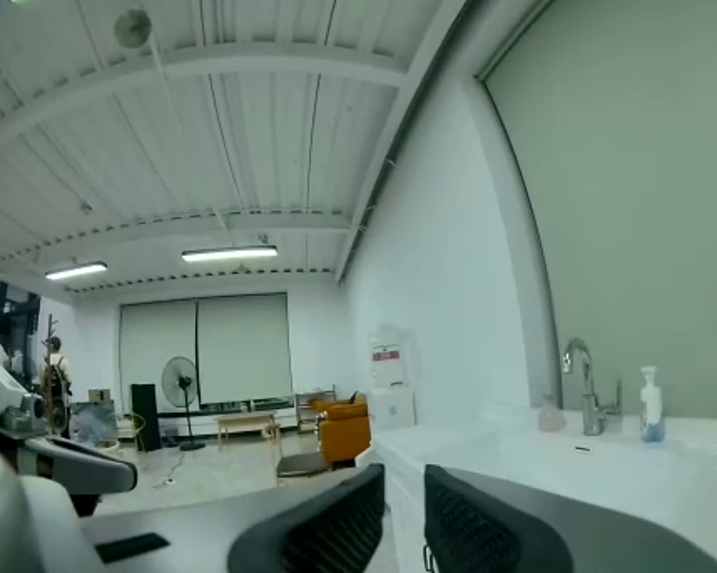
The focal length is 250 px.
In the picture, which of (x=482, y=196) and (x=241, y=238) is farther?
(x=241, y=238)

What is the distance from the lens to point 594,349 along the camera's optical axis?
0.595 meters

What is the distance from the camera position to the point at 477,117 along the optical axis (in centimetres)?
111.8

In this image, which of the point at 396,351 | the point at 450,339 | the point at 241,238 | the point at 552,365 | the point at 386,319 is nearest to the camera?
the point at 552,365

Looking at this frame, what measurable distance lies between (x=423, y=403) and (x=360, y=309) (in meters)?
2.121

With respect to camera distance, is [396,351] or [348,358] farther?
[348,358]

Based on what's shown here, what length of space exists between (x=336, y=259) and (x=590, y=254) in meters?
4.129

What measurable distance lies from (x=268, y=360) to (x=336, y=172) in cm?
338.4

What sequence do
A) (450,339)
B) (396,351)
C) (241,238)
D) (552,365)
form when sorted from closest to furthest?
(552,365)
(450,339)
(396,351)
(241,238)

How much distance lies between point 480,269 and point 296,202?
99.48 inches

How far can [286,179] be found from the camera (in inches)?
104.56

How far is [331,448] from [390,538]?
115.5 centimetres

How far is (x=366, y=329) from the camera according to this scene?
122.10 inches

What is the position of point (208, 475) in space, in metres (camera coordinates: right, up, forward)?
(-1.811, -1.999, 2.212)

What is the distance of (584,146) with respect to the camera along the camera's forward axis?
680 mm

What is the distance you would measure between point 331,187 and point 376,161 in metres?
0.803

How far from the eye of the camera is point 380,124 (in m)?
2.061

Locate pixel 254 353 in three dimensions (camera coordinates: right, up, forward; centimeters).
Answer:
(-192.4, -115.7, 445.8)

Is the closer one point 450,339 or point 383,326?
point 450,339

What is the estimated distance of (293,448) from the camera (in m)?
3.251

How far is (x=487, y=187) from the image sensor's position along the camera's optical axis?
1000 millimetres

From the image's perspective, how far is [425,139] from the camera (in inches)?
64.36

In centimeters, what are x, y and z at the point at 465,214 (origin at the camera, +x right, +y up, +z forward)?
(50.1, 36.3, 116.1)
